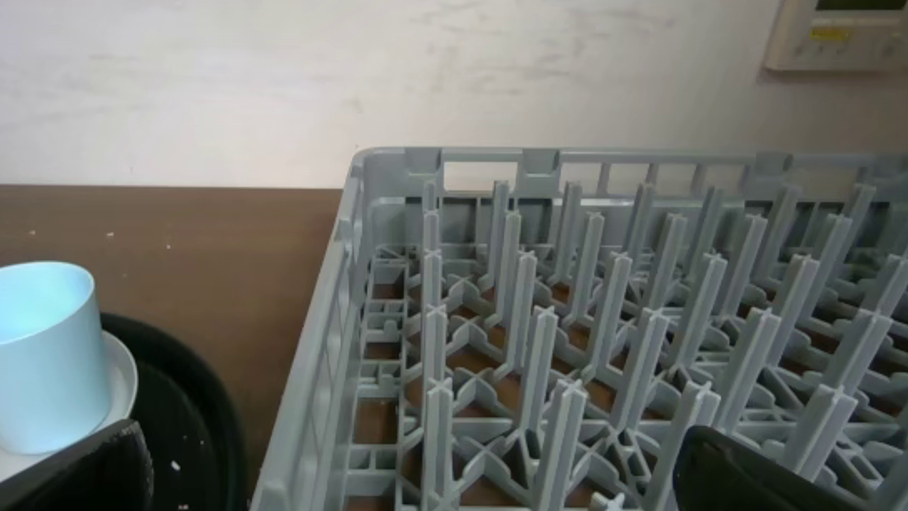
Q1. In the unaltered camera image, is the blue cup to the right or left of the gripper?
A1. left

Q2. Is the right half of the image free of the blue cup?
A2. yes

